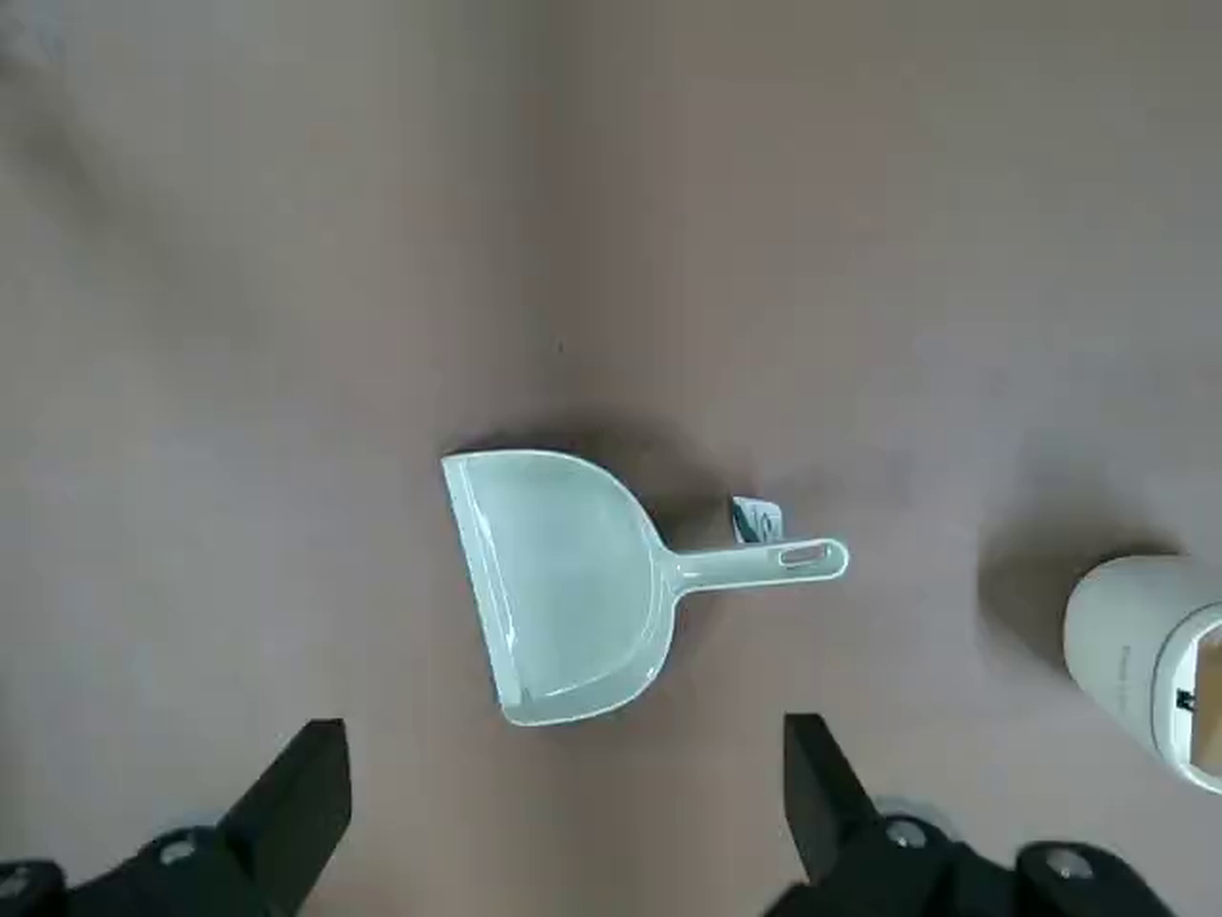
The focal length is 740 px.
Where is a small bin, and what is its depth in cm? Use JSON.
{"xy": [1146, 661], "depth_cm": 48.6}
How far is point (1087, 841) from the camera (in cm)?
62.5
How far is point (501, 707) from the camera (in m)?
0.635
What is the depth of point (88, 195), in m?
0.585
